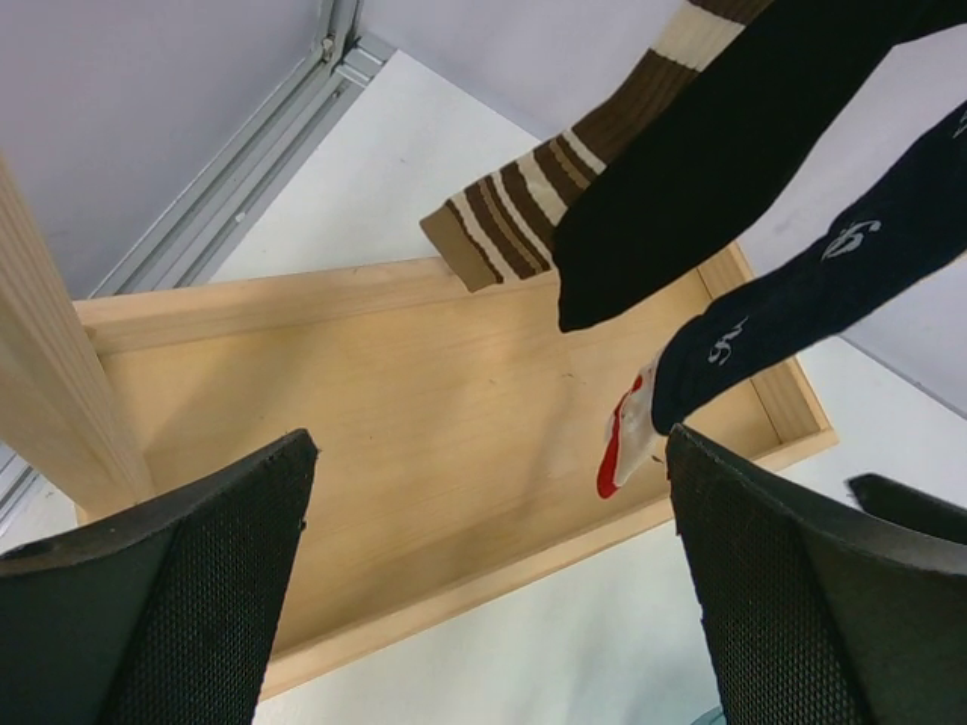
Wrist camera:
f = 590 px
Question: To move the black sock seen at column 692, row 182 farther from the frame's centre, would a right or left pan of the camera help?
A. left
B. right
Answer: A

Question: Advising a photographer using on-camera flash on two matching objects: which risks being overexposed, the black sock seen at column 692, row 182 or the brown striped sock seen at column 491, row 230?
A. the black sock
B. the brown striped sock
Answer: A

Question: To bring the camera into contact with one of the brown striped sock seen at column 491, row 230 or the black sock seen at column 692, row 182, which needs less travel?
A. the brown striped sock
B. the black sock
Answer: B

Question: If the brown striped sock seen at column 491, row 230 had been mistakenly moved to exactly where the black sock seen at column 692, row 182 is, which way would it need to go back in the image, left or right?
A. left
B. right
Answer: A

